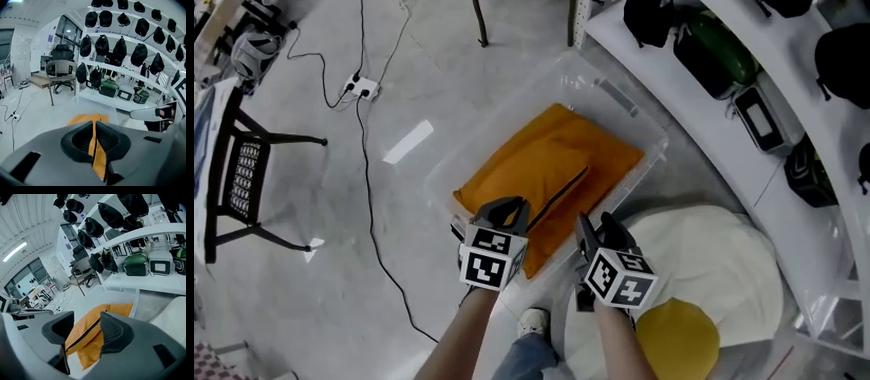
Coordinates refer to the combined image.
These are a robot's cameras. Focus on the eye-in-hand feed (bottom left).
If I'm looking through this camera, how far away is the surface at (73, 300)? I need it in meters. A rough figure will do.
1.19 meters.

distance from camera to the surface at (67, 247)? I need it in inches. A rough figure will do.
125 inches.

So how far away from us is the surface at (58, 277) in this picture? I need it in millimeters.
2884 millimeters.

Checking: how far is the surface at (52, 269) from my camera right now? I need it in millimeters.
2636 millimeters.

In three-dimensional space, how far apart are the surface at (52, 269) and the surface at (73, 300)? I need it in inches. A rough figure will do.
108 inches.

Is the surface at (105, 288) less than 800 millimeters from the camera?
Yes.

